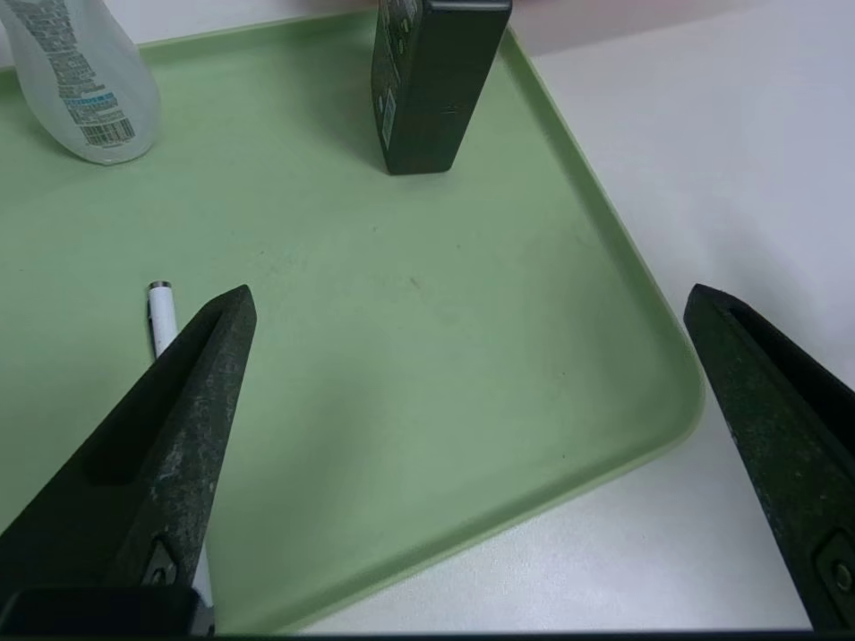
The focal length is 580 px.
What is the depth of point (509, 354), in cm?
26.6
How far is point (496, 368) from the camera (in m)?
0.263
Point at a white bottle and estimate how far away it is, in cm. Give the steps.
Location: (89, 90)
Edges: (24, 95), (135, 47)
Size in pixels = √((135 - 24)² + (95 - 47)²) = 121 px
Real size ≈ 4.7 cm
Distance = focal length × real size / size in pixels = 580 × 4.7 / 121 = 22.5 cm
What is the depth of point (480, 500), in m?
0.240
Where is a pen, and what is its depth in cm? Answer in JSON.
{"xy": [161, 305], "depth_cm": 23.9}
